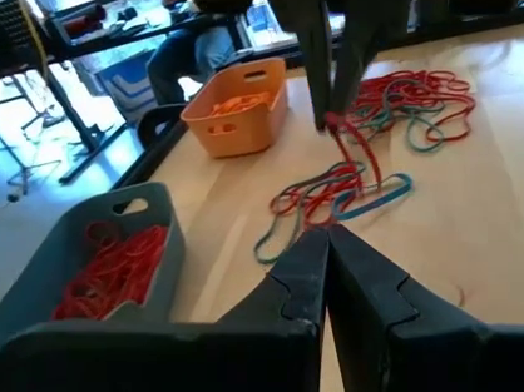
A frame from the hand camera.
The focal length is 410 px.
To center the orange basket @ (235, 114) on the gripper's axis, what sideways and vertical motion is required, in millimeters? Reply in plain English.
To line the gripper up with the orange basket @ (235, 114) in its own frame, it should move 71 millimeters to the left and 37 millimeters down.
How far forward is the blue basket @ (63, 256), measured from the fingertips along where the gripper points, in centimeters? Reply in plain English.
In the pointing direction, the distance still to close between the jaws and the blue basket @ (63, 256) is 19.2 centimeters.
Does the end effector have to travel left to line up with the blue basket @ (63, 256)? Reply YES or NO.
YES
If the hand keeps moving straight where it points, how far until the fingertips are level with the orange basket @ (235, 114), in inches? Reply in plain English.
Measured along the approach axis, the fingertips are short of the orange basket @ (235, 114) by 13.2 inches.
